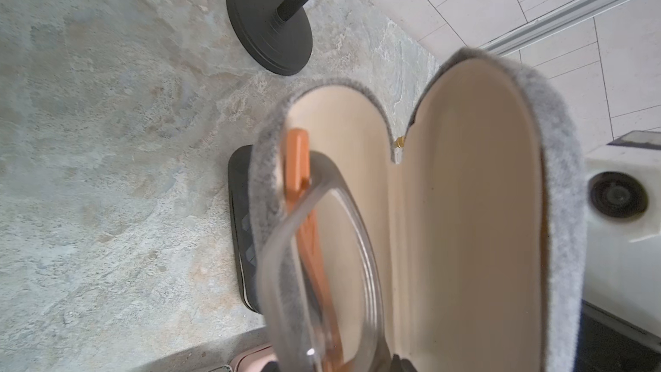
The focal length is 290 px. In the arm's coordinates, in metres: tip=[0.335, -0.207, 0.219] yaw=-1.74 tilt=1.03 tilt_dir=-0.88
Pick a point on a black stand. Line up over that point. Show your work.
Black stand: pixel (270, 27)
Going straight down, the gripper lands at: (152, 317)
Offset right in the image: about 0.075 m
Offset up in the image: about 0.292 m
Image right, in the arm's axes = (cos(yaw), sin(yaw)) = (cos(-1.74), sin(-1.74)) = (-0.168, -0.986)
Image up, in the arm's axes = (-sin(yaw), cos(yaw)) = (0.986, -0.168)
Move = offset right * image right + offset up * image up = 0.075 * (-0.168, -0.986) + 0.292 * (0.986, -0.168) = (0.275, -0.123) m
Goal = tip + move = (0.335, -0.207) + (0.275, -0.123) = (0.610, -0.330) m
Distance to move = sqrt(0.275^2 + (-0.123)^2) = 0.301 m
Already lined up (within 0.02 m)? 0.301 >= 0.02, so no
